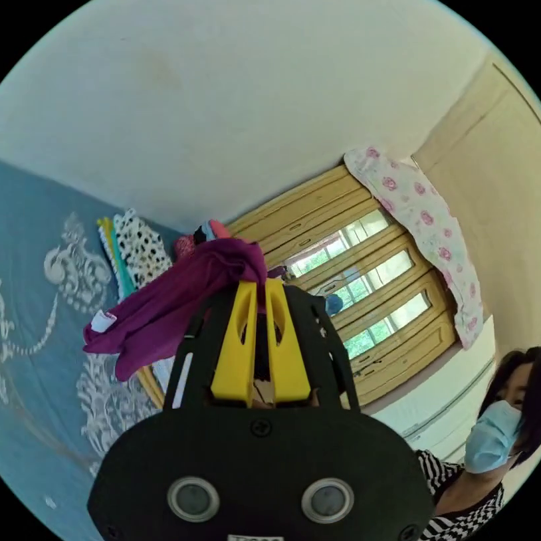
Query: Any idea how far the point at (216, 375) is from the point at (192, 239) (mm)?
Result: approx. 958 mm
Query: Measured from the camera, is the point at (331, 246) farther than the point at (205, 174)? True or false?
Result: true
Query: Roughly how far is the point at (331, 246) from the point at (350, 291) in the actual scene (mm)?
Result: approx. 340 mm
Query: What's the extra depth of the point at (371, 142) beyond the point at (192, 239) (mm)?
Result: approx. 241 mm
Query: How much distance separates the camera from the point at (141, 204) (mm)?
Result: approx. 682 mm
Query: From the camera, how far is the point at (350, 291) (mm)?
Result: approx. 1228 mm
